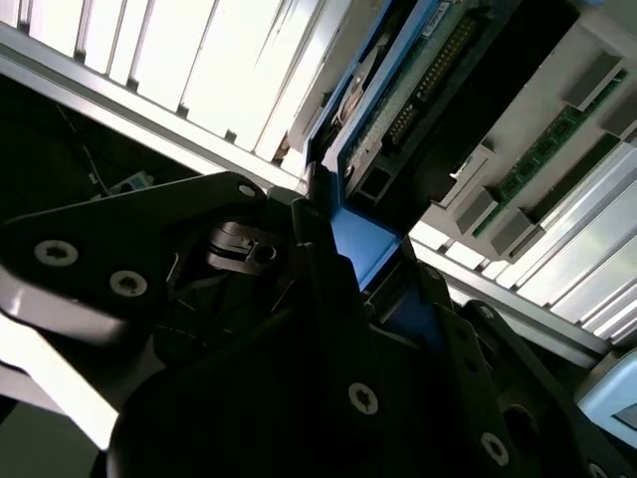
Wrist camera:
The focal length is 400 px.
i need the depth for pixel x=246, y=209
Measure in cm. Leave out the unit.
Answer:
10.5
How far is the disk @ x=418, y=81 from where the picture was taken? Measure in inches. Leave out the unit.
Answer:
4.5
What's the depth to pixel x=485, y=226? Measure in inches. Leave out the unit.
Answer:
11.4
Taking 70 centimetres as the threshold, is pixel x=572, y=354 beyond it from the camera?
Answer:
no
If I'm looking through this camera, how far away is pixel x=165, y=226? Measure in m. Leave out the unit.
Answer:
0.084
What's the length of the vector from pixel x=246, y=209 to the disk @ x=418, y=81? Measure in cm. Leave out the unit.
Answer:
6.2
